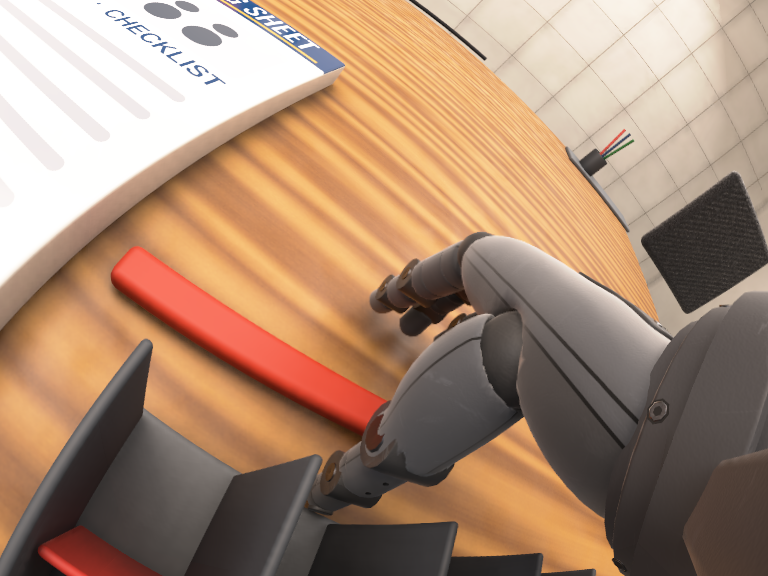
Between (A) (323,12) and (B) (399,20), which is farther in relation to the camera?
(B) (399,20)

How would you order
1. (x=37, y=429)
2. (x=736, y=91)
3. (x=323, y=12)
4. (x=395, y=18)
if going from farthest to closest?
(x=736, y=91) → (x=395, y=18) → (x=323, y=12) → (x=37, y=429)

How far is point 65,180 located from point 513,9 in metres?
2.157

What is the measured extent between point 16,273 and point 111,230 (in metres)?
0.062

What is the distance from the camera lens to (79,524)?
0.266ft

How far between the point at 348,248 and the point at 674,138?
7.831ft

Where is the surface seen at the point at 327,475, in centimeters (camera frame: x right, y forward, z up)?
(-2.1, 12.6, -6.9)

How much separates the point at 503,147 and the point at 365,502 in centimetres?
63.3

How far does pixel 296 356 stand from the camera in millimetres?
167

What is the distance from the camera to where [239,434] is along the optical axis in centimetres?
14.5

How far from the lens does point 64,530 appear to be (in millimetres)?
64

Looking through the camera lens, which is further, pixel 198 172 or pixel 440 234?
pixel 440 234

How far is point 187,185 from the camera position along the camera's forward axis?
19.0cm

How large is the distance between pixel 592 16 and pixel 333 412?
222.5 centimetres

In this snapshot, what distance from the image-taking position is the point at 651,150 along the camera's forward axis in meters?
1.747

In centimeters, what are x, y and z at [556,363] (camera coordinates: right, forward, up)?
(3.3, 6.6, -1.4)

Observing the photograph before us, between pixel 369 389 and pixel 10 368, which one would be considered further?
pixel 369 389

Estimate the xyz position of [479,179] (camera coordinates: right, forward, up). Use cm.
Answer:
(12.0, 45.2, 13.7)

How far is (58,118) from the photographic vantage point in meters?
0.123

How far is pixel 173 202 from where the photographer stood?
0.179 metres

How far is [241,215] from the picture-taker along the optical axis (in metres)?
0.204

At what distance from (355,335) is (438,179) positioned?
9.02 inches

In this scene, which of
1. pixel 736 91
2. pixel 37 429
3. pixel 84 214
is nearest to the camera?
pixel 37 429
